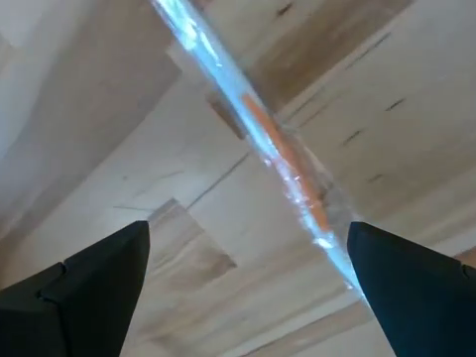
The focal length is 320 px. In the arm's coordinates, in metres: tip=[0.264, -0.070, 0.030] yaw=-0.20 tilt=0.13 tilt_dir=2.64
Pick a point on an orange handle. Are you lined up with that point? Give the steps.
Orange handle: pixel (293, 160)
Going straight down, the gripper lands at: (250, 210)
Offset right in the picture ~ 0.016 m
Offset up in the picture ~ 0.022 m
Picture right, in the arm's axes = (cos(yaw), sin(yaw)) = (cos(-0.20), sin(-0.20)) = (0.980, -0.199)
Picture up, in the arm's axes = (-sin(yaw), cos(yaw)) = (0.199, 0.980)
Move = offset right * picture right + offset up * picture up = 0.016 * (0.980, -0.199) + 0.022 * (0.199, 0.980) = (0.020, 0.018) m
Goal = tip + move = (0.264, -0.070) + (0.020, 0.018) = (0.284, -0.052) m
Distance to move = sqrt(0.020**2 + 0.018**2) = 0.027 m
Lined up (within 0.02 m)? 0.027 >= 0.02, so no
